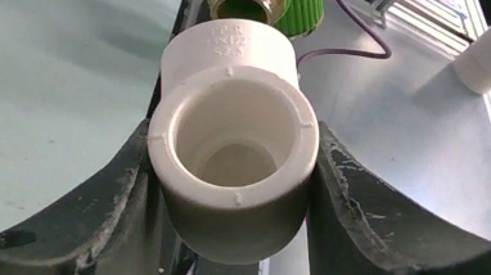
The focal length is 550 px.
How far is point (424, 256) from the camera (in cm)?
6.3
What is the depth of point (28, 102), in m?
0.480
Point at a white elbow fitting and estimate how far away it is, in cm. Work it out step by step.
Pixel: (233, 129)
Endpoints: (211, 259), (255, 22)
Span in the image = sqrt((255 - 211)**2 + (259 - 22)**2) = 241 px
Physical span ~ 5.8 cm
Depth = focal length * physical span / span in the image = 550 * 5.8 / 241 = 13.2 cm
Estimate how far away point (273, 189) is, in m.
0.108
